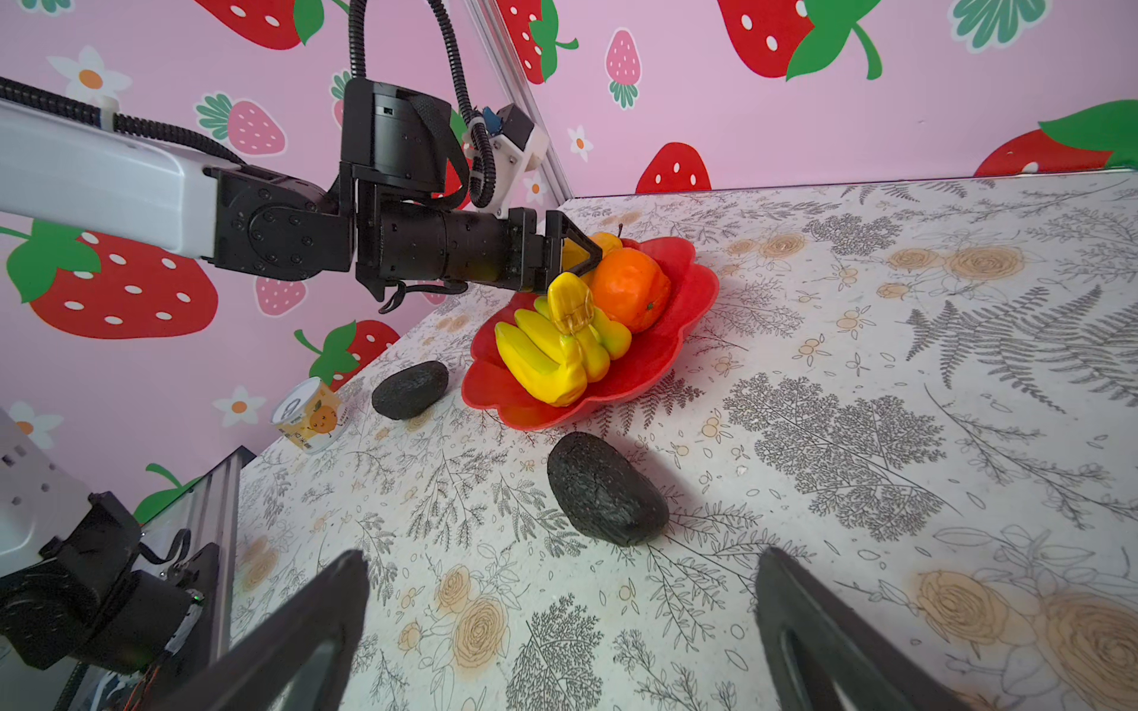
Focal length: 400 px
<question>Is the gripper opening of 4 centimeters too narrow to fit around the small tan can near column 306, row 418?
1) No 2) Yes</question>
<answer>2)</answer>
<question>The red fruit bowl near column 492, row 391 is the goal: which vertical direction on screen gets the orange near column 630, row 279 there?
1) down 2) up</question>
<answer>1)</answer>
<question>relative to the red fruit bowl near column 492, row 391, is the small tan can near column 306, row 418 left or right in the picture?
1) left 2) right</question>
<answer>1)</answer>
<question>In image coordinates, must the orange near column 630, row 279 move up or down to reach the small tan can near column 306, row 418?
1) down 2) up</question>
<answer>1)</answer>
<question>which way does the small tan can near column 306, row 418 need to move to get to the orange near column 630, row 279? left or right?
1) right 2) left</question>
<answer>1)</answer>
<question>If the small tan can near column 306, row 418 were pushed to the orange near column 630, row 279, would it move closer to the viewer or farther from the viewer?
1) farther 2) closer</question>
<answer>2)</answer>
